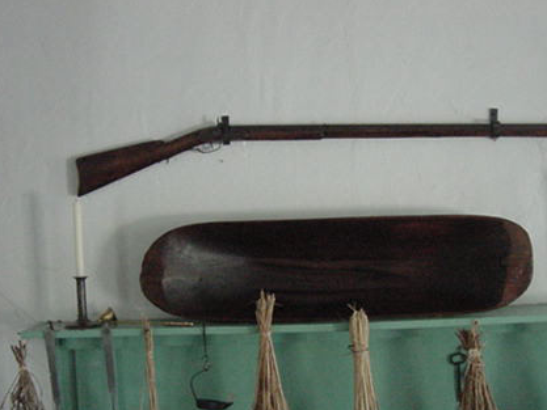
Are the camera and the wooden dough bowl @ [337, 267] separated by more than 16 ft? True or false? False.
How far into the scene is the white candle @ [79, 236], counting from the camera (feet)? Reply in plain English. From where the picture was taken, the white candle @ [79, 236] is about 6.4 ft away.
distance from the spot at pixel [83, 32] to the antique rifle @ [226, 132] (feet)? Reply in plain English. The real-world distance between the spot at pixel [83, 32] and the antique rifle @ [226, 132] is approximately 1.4 ft.
